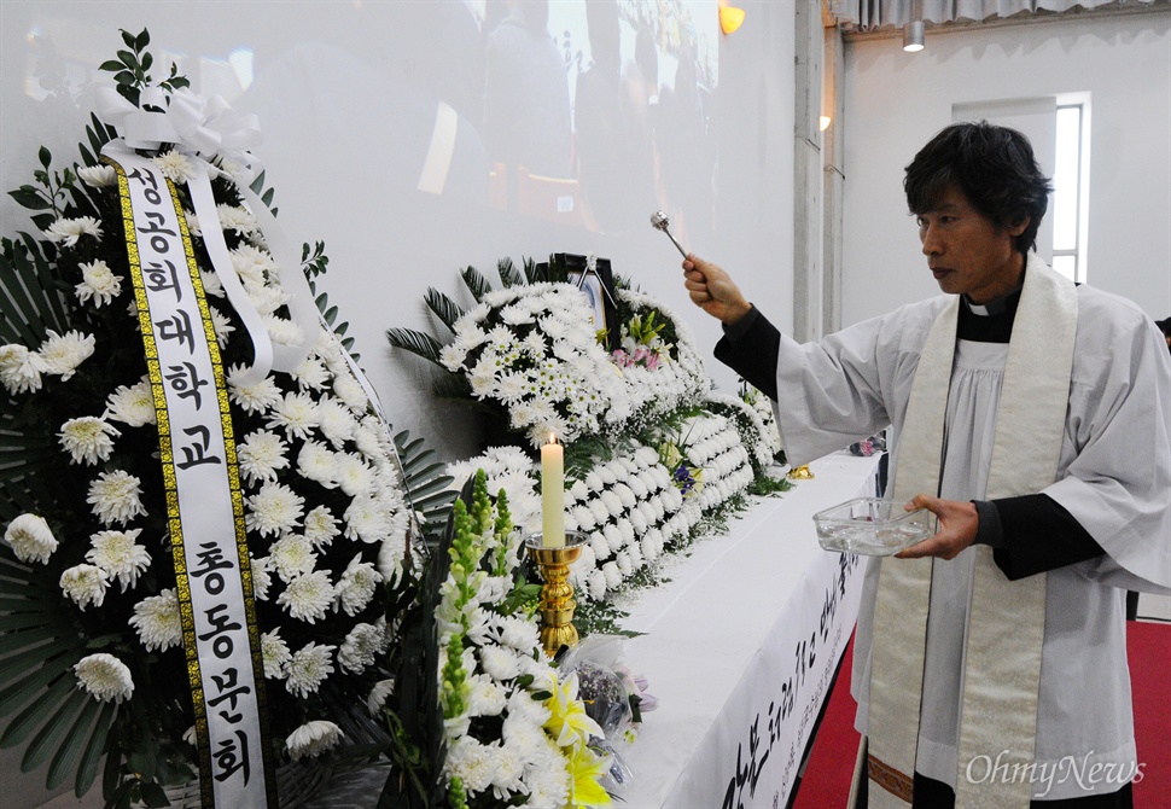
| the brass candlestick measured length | 0.21 m |
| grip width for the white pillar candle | 0.04 m |
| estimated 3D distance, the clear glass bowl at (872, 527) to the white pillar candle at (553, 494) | 0.66 m |
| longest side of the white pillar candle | 0.19 m |
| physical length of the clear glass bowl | 0.22 m |
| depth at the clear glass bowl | 2.23 m |
